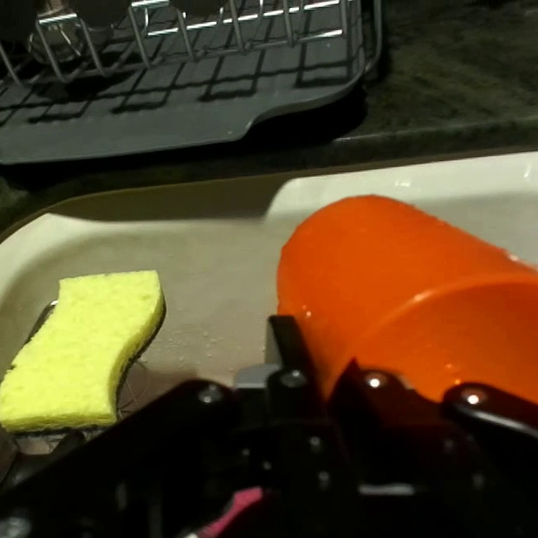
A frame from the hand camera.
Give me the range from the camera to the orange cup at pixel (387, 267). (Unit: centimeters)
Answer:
About 15.0cm.
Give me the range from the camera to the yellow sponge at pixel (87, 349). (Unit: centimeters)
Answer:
About 34.3cm.
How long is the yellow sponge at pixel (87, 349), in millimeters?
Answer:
Around 128mm long.
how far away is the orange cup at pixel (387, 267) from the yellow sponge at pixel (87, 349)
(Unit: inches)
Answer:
The distance is about 8.9in.
